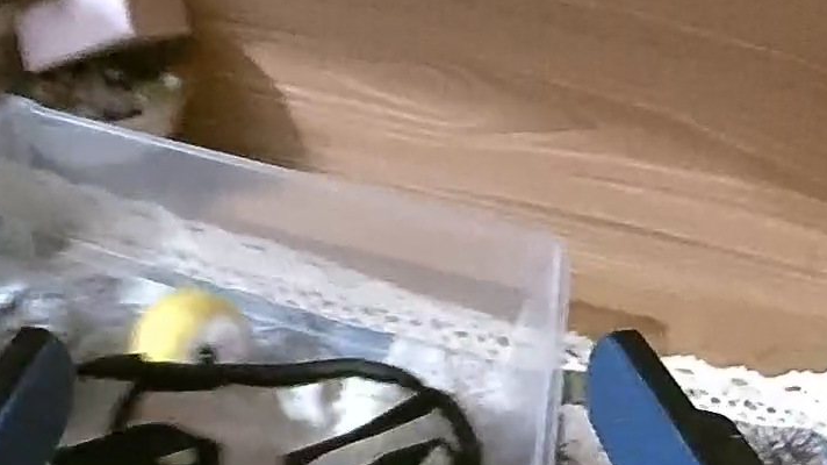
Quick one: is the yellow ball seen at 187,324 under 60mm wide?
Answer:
Yes
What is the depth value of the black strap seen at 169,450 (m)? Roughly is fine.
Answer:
The black strap seen at 169,450 has a depth from the camera of 0.23m.
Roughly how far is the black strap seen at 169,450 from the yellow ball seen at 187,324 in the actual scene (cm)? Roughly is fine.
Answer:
The black strap seen at 169,450 and the yellow ball seen at 187,324 sit about 5cm from each other.
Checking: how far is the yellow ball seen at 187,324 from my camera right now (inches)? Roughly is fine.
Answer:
In camera coordinates, the yellow ball seen at 187,324 has a depth of 10in.
